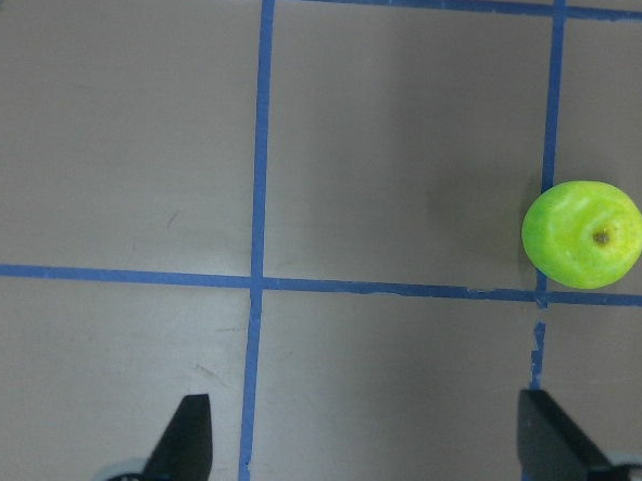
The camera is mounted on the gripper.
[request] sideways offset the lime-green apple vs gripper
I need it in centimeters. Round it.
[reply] Maybe 17 centimeters to the right.
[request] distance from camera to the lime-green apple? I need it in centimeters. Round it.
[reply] 36 centimeters or so.
